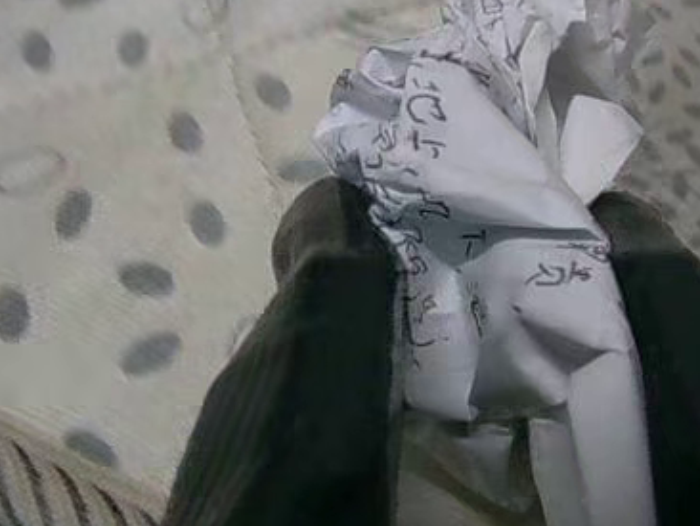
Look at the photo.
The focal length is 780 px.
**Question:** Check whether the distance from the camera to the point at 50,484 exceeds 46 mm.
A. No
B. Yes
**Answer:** B

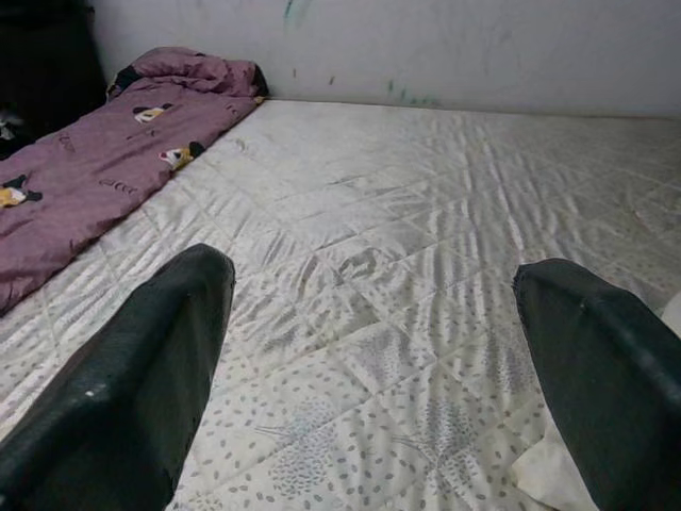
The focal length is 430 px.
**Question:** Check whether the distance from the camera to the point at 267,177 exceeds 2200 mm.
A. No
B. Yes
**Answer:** A

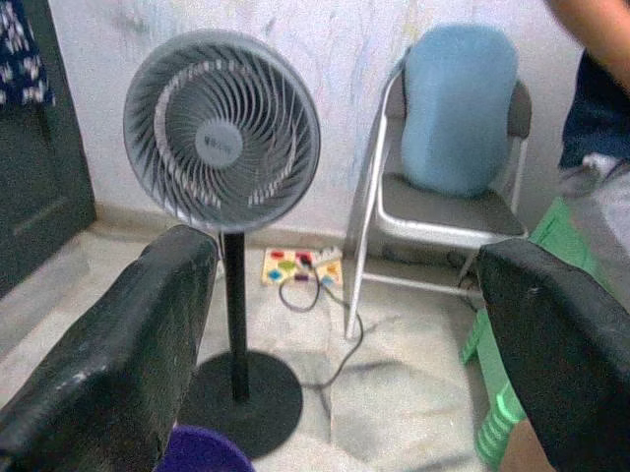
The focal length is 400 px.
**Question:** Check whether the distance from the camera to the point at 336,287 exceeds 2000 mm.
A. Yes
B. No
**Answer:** B

